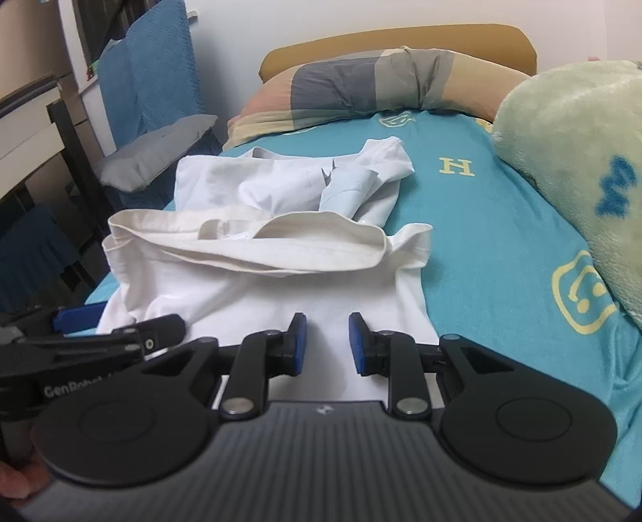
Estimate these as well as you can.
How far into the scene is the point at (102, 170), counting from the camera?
67.9 cm
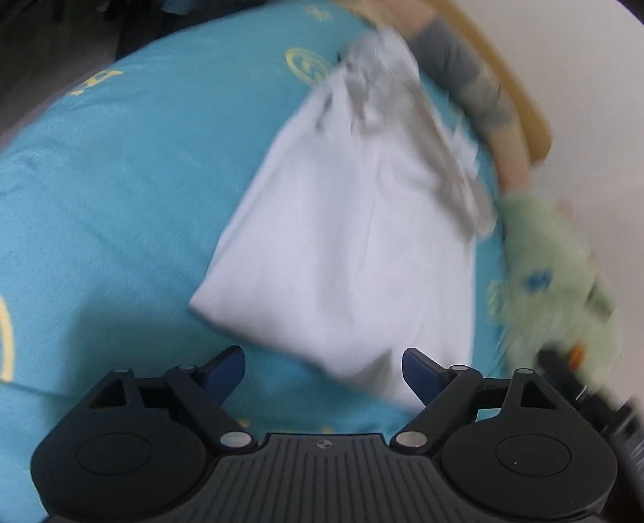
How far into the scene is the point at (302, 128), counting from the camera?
23.0 cm
